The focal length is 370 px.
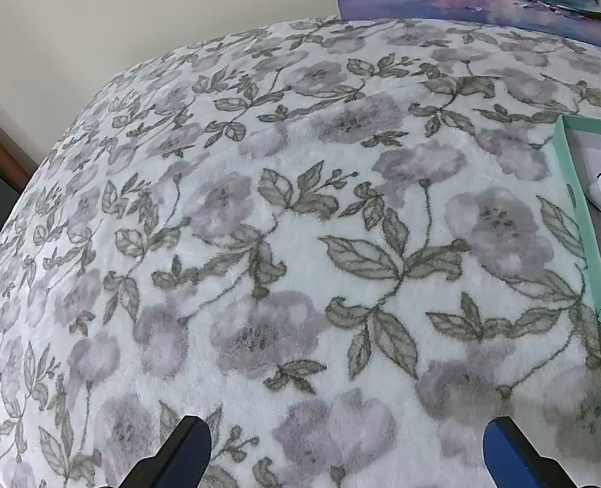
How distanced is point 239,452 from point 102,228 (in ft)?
0.88

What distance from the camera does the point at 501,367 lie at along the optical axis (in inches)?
6.58

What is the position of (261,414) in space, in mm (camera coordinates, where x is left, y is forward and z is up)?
(24, 193, -96)

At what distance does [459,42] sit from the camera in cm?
35.3

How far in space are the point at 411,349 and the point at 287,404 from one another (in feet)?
0.25

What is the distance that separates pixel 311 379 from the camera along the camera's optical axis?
7.73 inches

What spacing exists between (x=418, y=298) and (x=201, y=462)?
0.15 meters

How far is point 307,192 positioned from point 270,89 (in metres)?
0.18

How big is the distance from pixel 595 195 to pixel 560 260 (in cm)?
5.2

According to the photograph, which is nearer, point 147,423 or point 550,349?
point 550,349

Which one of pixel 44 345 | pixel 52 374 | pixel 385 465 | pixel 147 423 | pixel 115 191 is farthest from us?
pixel 115 191

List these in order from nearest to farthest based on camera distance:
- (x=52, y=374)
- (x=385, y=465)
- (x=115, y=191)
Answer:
(x=385, y=465) < (x=52, y=374) < (x=115, y=191)

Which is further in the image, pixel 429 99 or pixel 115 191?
pixel 115 191

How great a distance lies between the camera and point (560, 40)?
0.33 m

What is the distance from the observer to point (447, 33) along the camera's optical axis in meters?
0.37

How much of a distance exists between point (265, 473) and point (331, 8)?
56.0 centimetres

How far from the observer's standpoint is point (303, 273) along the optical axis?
237 millimetres

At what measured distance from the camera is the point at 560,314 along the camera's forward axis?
17.1 centimetres

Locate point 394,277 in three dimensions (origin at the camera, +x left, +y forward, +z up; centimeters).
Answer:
(-5.6, 21.6, -1.9)

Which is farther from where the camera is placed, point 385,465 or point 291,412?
point 291,412

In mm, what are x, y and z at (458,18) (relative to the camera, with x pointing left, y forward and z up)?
(-188, 387, 309)

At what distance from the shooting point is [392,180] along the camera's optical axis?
0.852 ft

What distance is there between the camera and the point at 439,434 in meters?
0.16
